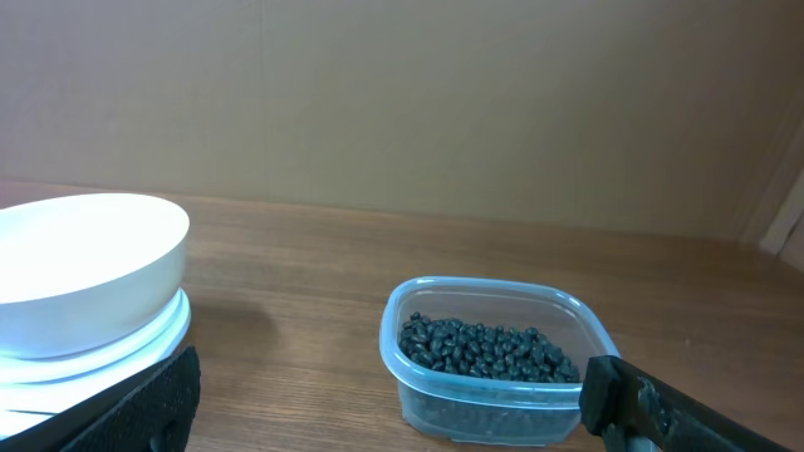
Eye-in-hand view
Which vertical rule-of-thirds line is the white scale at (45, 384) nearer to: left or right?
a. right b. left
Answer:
b
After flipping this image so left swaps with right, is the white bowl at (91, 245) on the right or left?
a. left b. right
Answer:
b
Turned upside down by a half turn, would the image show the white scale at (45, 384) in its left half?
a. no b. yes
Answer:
a
